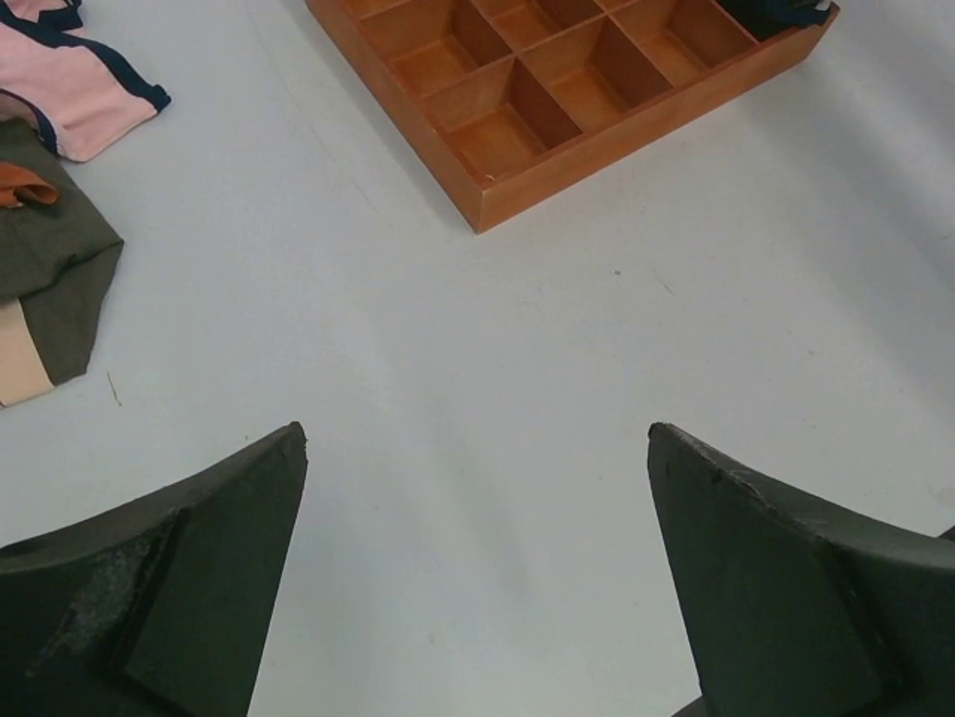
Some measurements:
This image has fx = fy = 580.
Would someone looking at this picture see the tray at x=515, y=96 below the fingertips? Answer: no
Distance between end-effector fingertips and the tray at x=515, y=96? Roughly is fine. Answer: 0.36 m
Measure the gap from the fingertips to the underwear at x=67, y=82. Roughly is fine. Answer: 0.44 m
